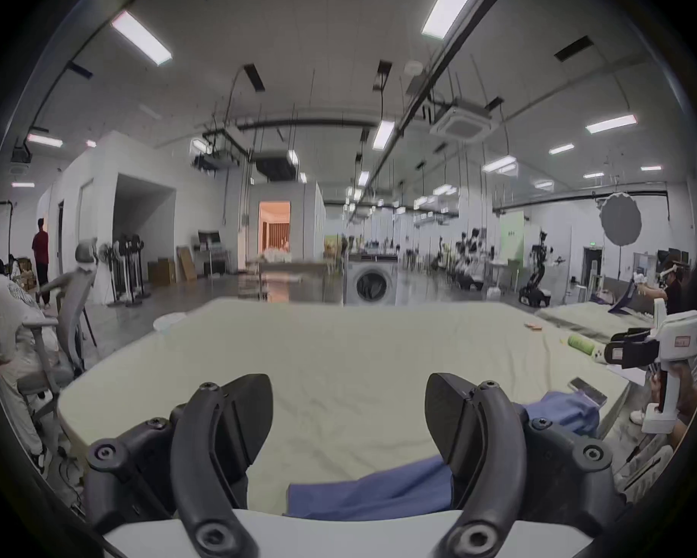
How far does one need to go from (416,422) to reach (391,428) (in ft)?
0.192

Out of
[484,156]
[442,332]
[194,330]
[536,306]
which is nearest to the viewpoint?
[194,330]

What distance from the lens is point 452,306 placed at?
50.23 inches

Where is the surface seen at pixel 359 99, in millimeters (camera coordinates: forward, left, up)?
(4910, -331, 5286)

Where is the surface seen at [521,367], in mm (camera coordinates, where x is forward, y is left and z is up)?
(534, -584, -297)

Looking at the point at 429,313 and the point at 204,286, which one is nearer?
the point at 429,313

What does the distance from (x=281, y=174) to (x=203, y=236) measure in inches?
122.17

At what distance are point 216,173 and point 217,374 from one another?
7607mm

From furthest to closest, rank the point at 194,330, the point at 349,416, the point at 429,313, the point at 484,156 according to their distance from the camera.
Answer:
1. the point at 484,156
2. the point at 429,313
3. the point at 194,330
4. the point at 349,416

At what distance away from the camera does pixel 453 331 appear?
2.902 feet

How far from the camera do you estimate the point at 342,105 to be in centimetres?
519.8

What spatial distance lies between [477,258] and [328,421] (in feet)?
18.520

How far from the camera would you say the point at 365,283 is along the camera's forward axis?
2534 millimetres

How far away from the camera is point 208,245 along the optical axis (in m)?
5.210

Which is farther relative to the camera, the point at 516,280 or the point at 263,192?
the point at 263,192

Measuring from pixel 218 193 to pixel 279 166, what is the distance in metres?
2.294

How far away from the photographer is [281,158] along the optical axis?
535.0 cm

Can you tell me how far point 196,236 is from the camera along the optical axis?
5.103 m

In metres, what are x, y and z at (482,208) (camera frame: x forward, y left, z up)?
(6.626, -4.877, 2.579)

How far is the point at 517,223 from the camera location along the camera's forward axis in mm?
4461

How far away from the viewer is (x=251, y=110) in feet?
16.510

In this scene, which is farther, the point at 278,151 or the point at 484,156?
the point at 484,156

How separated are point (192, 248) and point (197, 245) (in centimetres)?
18.2
